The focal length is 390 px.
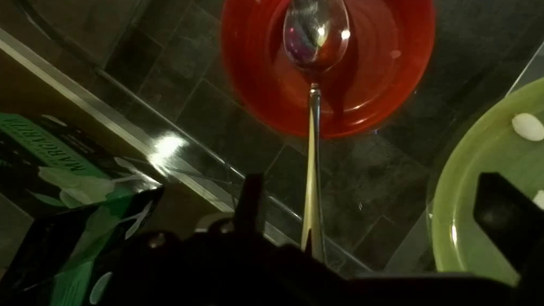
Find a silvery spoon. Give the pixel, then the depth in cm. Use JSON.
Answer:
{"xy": [317, 31], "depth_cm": 23.7}

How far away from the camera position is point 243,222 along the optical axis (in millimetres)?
122

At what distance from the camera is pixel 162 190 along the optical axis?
0.982 feet

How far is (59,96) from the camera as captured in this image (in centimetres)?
115.2

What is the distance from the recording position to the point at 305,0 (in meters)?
0.238

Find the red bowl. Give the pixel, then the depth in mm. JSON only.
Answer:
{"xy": [253, 63], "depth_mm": 264}

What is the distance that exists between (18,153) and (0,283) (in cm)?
7.6

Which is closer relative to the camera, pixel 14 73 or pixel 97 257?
pixel 97 257

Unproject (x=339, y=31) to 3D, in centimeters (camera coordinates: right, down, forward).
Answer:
(4.2, -7.5, 24.0)

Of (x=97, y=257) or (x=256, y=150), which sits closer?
(x=97, y=257)

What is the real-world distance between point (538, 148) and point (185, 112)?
3.311ft

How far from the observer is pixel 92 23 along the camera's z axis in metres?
1.217

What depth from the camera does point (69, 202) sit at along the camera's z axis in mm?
226

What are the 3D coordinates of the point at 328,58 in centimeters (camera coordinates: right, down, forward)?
(3.5, -5.9, 24.3)

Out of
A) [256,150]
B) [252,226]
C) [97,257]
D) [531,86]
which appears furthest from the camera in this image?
[256,150]

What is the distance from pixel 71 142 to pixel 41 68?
112.3 cm

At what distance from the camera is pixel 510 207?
0.427 ft

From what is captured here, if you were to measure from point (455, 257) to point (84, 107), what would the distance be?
1.145 meters

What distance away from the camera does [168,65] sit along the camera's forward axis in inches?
45.37
